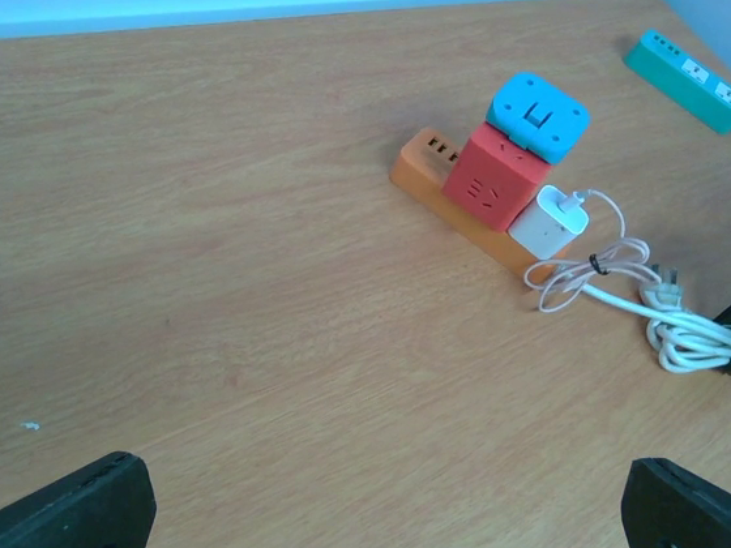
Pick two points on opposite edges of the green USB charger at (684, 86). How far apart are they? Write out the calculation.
True size ≈ 5.2 cm
Opposite edges: (675, 100), (701, 64)
Size in the image = √((701 − 675)² + (100 − 64)²) = 44 px
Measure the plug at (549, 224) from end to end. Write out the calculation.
True size ≈ 5.8 cm
Opposite edges: (527, 251), (578, 191)
Size in the image = √((578 − 527)² + (251 − 191)²) = 79 px
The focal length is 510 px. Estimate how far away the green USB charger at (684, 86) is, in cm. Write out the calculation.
Distance from the camera = focal length × true size / size in the image = 510 × 5.2 / 44 = 60.3 cm
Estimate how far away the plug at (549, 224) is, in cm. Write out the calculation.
Distance from the camera = focal length × true size / size in the image = 510 × 5.8 / 79 = 37.4 cm
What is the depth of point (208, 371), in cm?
32.1
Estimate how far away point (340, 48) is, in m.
0.499
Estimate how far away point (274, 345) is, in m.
0.341
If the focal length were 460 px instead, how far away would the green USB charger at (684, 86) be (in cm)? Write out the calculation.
Distance from the camera = focal length × true size / size in the image = 460 × 5.2 / 44 = 54.4 cm
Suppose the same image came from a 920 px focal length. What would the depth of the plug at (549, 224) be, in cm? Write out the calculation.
Distance from the camera = focal length × true size / size in the image = 920 × 5.8 / 79 = 67.5 cm
